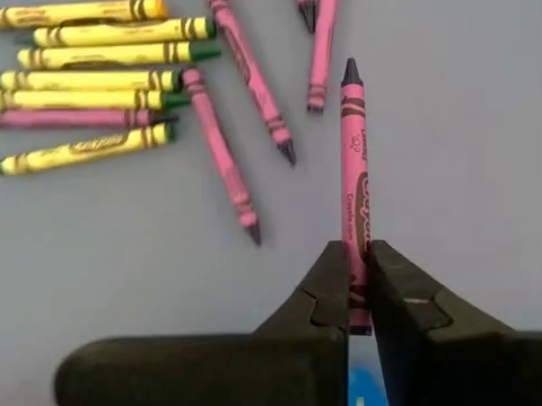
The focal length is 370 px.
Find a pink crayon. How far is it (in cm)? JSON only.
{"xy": [193, 80], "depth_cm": 17.3}
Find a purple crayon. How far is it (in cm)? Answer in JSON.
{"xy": [8, 118], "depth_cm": 17.1}
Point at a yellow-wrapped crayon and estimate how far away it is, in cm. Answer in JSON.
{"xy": [143, 139], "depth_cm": 17.4}
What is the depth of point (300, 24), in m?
0.177
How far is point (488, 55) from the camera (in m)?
0.182
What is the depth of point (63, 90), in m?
0.171
